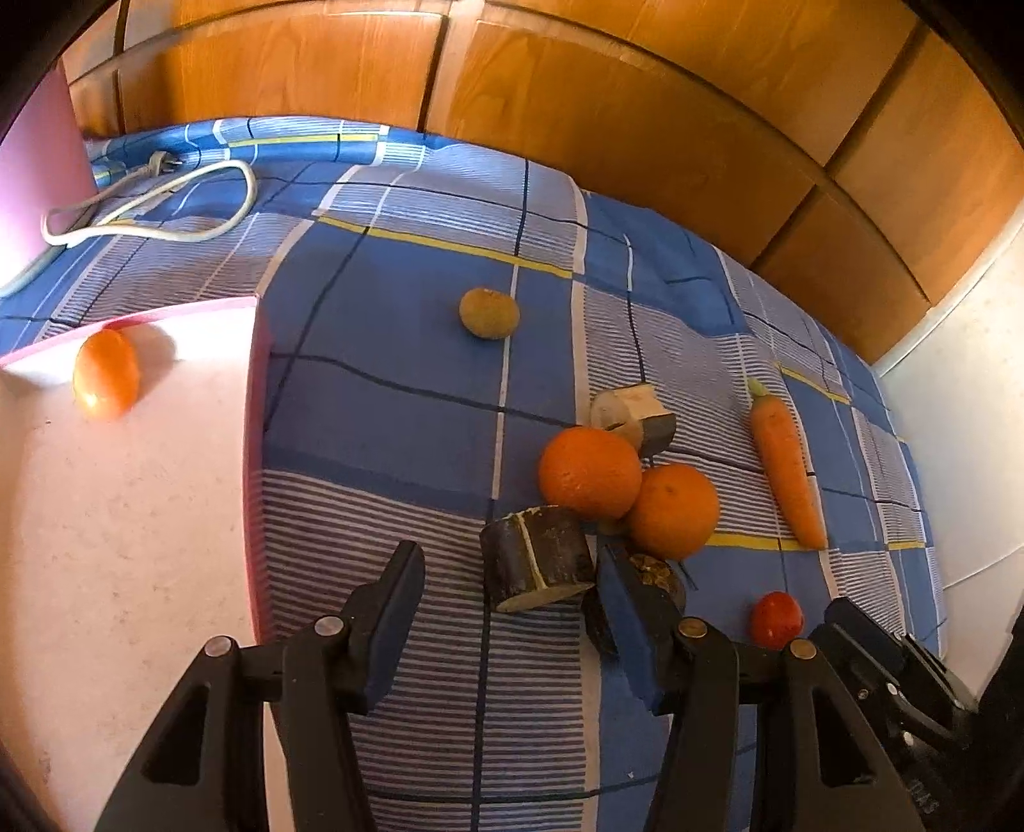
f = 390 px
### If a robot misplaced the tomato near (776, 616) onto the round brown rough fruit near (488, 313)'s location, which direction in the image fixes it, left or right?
right

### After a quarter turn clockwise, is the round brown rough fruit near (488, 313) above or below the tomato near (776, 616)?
above

